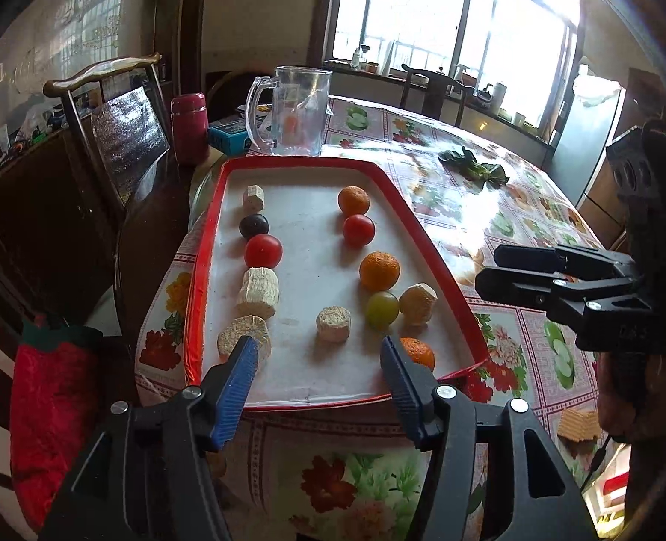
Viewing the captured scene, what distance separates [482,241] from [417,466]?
288 mm

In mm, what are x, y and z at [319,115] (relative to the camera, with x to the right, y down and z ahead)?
(-16, -218, 326)

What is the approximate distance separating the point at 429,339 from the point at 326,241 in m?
0.13

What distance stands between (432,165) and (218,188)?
395mm

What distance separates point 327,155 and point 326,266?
0.852 ft

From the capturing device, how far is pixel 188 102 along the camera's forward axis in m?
0.33

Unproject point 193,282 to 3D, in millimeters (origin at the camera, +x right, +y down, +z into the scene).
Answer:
(-97, 8, 166)

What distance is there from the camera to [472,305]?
23.6cm

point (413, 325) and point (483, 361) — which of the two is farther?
point (413, 325)

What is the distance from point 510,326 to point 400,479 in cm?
18.5

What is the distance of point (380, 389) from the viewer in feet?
0.55

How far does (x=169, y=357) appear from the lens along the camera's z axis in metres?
0.16

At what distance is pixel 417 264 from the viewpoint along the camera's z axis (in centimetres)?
25.4

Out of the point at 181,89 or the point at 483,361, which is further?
the point at 181,89

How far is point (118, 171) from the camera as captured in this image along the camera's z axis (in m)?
0.44

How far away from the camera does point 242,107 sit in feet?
1.79

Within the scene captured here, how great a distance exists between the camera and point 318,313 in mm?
202

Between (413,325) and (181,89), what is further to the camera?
(181,89)

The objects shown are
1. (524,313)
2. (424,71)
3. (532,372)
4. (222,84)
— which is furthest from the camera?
(222,84)

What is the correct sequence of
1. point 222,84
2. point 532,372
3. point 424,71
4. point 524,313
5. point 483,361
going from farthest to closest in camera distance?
point 222,84
point 424,71
point 524,313
point 532,372
point 483,361

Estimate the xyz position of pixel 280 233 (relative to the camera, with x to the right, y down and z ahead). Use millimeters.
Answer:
(-52, -37, 258)

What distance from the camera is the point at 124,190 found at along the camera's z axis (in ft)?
1.56

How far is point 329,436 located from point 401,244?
0.20 metres
